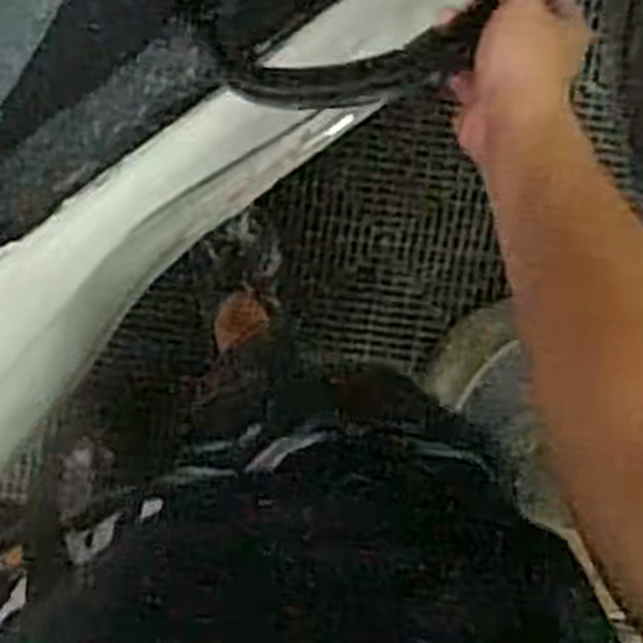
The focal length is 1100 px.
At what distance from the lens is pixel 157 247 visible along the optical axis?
0.99 metres

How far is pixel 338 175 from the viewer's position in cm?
138.8

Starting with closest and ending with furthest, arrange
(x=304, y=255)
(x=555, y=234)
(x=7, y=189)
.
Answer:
1. (x=555, y=234)
2. (x=7, y=189)
3. (x=304, y=255)

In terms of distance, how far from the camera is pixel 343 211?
1.39 meters

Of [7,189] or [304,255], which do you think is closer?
[7,189]

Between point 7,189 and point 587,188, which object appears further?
point 7,189

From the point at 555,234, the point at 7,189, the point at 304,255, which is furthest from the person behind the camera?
the point at 304,255

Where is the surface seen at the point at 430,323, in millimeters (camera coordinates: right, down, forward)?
(133, 2, 1398)

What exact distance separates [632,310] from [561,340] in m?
0.03

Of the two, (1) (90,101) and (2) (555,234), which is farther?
(1) (90,101)

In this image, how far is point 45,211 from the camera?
0.88 m

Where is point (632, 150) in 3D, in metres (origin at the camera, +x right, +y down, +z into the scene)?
(0.256, -0.143, 0.957)

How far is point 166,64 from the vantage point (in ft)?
2.98

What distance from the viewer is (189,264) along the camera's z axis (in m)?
1.27

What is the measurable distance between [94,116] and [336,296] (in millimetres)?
569

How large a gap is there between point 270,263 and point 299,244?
6.1cm

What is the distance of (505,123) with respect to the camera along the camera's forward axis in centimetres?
58.9

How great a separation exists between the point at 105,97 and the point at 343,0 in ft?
0.83

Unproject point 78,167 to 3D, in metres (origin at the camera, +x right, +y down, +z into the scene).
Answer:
(-0.201, -0.127, 0.892)

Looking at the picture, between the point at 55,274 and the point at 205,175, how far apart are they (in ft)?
0.67

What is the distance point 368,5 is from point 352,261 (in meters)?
0.44

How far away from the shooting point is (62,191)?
0.89m

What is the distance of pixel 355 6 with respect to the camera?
3.299 feet
